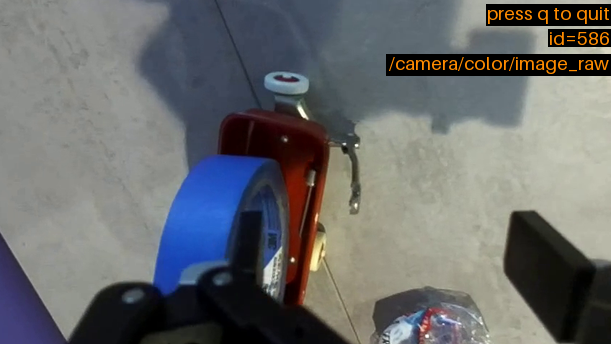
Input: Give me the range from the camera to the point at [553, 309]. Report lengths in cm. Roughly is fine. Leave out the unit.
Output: 14
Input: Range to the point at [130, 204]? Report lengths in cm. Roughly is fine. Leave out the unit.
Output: 32
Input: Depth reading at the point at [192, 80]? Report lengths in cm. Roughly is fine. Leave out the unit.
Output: 28
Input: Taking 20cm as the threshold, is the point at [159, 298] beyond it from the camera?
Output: No
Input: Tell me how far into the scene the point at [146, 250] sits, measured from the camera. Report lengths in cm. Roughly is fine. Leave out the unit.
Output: 33
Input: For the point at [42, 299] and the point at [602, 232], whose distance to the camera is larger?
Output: point at [42, 299]
